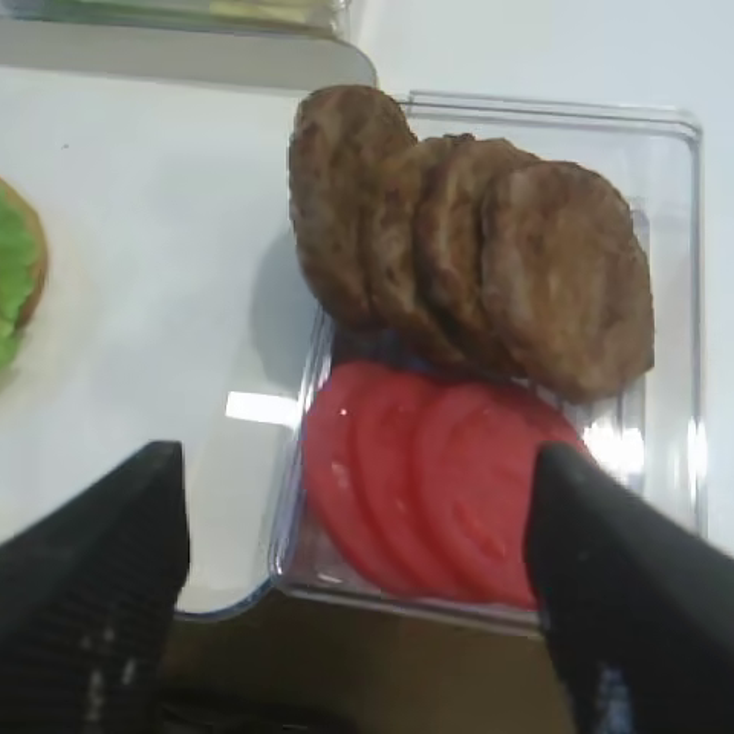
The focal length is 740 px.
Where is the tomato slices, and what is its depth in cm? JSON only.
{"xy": [441, 480], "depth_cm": 24.2}
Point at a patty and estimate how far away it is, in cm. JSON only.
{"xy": [568, 277], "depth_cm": 26.8}
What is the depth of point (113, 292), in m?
0.33
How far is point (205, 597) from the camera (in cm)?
26.5
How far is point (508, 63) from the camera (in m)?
0.36
